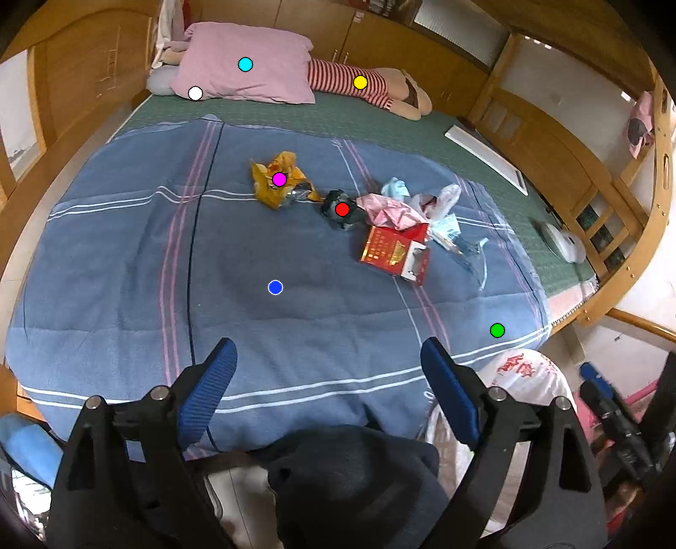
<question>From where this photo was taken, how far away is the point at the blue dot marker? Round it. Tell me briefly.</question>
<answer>The camera is 32 centimeters from the point at the blue dot marker.</answer>
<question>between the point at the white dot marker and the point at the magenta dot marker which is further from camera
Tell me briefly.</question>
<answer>The point at the white dot marker is farther.</answer>
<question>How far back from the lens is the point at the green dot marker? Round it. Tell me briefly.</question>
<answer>Approximately 38 centimeters.</answer>
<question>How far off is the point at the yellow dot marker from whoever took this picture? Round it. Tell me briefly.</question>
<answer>91 centimeters, roughly.</answer>
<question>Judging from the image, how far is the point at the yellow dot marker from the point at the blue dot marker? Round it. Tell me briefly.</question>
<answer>106 centimeters or so.</answer>
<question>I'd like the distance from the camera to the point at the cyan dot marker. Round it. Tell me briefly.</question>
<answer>The camera is 62 centimeters from the point at the cyan dot marker.</answer>
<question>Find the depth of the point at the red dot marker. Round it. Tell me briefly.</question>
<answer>Roughly 38 centimeters.</answer>
